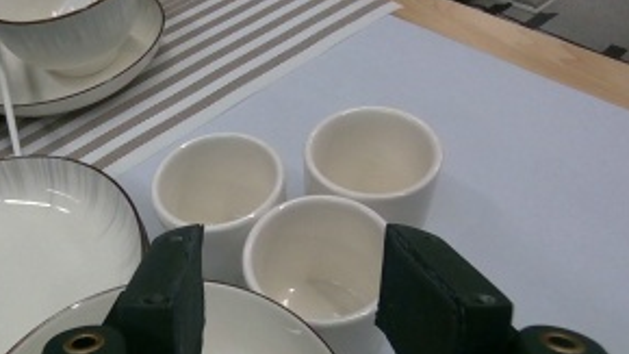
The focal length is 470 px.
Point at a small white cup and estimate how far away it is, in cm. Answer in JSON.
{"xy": [371, 153], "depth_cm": 25.1}
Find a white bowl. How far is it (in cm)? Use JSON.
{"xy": [68, 42], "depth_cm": 33.7}
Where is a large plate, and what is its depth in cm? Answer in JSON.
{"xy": [18, 237], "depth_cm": 28.6}
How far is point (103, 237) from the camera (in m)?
0.270
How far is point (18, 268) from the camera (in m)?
0.276
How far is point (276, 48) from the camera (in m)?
0.400
